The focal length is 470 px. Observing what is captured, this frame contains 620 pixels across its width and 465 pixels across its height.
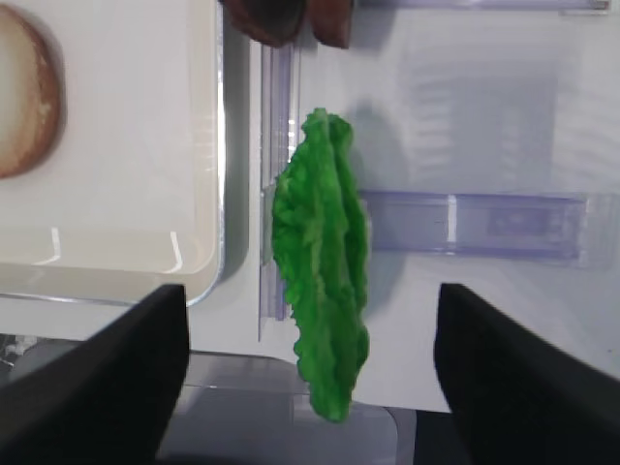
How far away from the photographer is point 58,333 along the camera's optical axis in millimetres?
290

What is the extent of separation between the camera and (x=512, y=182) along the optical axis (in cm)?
24.9

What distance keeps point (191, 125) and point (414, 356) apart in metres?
0.18

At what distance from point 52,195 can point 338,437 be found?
42.5 cm

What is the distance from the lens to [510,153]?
246 millimetres

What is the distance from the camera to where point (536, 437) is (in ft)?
0.24

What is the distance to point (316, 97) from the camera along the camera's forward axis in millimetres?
251

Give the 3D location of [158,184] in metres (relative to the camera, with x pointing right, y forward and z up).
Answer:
(-0.087, 0.266, 0.019)

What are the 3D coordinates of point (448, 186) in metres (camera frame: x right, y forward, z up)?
(0.072, 0.252, 0.017)

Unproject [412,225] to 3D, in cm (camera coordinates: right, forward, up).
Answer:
(5.4, 25.7, -0.4)

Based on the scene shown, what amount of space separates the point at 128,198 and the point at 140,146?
0.03 metres

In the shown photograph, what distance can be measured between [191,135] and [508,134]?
0.550 feet

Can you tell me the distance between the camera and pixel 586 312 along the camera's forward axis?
0.26 meters

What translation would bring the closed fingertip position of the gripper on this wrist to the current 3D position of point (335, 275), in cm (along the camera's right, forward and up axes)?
(0.7, 1.6, 0.8)

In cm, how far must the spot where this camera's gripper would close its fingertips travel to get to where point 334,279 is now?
1.9

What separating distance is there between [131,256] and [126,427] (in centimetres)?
20.3

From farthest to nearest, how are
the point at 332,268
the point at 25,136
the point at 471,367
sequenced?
the point at 25,136
the point at 332,268
the point at 471,367

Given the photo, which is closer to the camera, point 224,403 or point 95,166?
point 95,166

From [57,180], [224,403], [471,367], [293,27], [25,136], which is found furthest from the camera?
[224,403]

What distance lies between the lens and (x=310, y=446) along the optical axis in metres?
0.56

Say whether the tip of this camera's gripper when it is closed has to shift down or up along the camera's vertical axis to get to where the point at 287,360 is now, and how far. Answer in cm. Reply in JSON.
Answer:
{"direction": "down", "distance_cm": 6.0}

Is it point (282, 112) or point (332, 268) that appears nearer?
point (332, 268)

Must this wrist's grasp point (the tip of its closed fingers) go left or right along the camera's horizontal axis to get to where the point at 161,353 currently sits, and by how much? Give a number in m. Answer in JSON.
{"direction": "left", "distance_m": 0.032}

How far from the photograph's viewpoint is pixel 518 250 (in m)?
0.26

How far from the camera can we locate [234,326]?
0.922 feet

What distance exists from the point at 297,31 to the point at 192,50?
0.215 ft

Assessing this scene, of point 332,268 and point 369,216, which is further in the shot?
point 369,216
